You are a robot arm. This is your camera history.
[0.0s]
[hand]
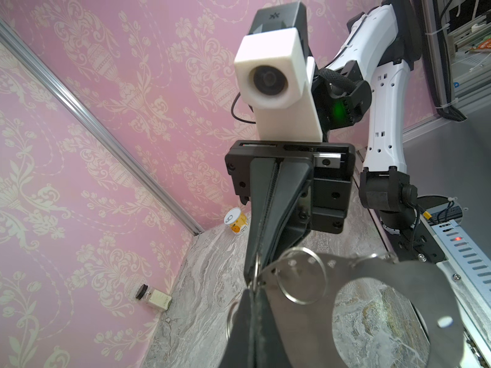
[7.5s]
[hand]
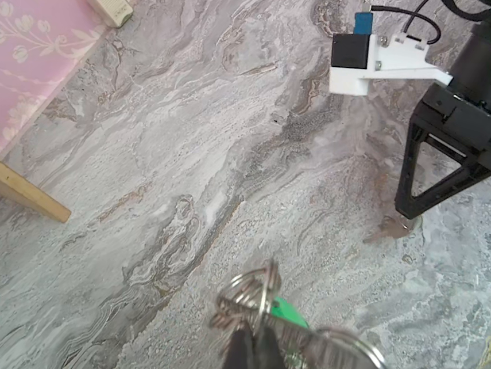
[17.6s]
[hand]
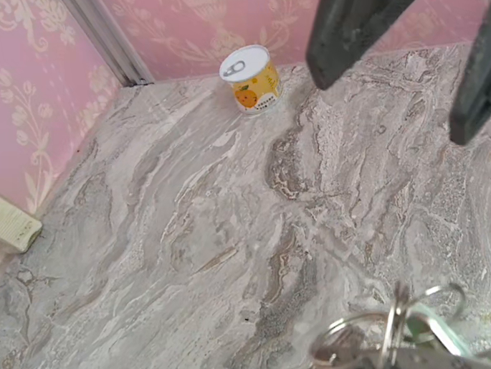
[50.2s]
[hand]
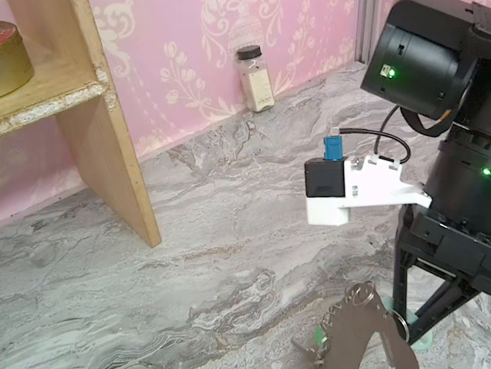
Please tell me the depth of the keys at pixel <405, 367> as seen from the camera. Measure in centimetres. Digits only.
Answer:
27.5
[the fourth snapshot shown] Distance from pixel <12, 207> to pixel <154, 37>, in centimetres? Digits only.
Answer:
30.2
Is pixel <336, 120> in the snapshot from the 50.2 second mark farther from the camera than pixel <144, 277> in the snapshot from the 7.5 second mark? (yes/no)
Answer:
Yes
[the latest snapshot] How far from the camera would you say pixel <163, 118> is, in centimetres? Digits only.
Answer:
71.7
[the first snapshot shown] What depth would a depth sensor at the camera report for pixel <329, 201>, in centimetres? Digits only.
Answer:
16.3
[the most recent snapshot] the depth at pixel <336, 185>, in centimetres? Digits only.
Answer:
28.8
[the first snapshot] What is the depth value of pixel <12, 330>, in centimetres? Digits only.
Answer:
47.5
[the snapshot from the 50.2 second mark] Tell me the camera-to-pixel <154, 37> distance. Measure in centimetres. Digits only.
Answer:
64.2
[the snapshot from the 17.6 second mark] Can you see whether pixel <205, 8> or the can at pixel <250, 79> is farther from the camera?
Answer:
pixel <205, 8>
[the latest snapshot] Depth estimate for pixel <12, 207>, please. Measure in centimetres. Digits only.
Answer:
62.9
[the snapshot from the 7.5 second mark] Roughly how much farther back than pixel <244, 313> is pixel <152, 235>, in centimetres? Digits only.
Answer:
7.1
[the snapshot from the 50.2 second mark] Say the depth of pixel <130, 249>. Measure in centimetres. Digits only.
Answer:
54.7
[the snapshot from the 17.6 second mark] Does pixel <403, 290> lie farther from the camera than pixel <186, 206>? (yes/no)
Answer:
No
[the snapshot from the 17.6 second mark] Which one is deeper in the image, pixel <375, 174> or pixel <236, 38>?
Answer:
pixel <236, 38>
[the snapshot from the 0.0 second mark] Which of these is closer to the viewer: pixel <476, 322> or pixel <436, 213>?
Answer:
pixel <476, 322>
